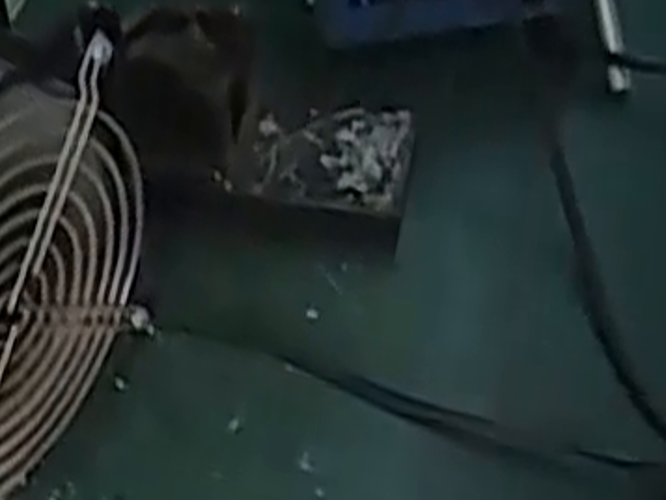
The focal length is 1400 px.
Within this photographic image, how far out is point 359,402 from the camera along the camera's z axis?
0.472 meters

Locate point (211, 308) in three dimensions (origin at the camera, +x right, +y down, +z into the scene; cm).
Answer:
(-4.2, 2.0, 48.0)

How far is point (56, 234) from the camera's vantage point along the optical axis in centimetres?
40.1

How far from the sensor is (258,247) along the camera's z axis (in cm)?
50.3

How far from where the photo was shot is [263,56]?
0.565 metres

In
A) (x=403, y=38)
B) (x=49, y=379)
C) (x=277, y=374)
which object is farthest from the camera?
(x=403, y=38)

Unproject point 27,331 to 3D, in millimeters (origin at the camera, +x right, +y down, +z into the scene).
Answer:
(-91, 24, 409)

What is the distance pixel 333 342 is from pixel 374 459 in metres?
0.047

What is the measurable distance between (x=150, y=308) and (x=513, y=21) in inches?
7.19

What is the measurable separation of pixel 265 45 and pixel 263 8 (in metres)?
0.020

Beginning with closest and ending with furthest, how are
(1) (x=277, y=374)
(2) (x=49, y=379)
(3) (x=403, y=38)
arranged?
1. (2) (x=49, y=379)
2. (1) (x=277, y=374)
3. (3) (x=403, y=38)

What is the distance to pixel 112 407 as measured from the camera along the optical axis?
462 mm

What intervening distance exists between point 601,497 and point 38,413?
0.599 ft

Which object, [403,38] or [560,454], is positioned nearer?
[560,454]

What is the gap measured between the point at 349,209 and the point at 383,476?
0.102 metres

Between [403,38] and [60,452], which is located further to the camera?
[403,38]

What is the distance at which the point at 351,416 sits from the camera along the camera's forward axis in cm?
46.8

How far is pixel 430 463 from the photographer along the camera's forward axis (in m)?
0.459

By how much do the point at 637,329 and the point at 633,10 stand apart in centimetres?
19.0

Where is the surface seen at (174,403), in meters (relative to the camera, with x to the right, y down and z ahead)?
(-0.054, 0.052, 0.469)

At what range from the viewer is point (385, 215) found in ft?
1.672

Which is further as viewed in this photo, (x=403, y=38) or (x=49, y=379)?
(x=403, y=38)

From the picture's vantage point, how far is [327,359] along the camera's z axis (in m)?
0.479
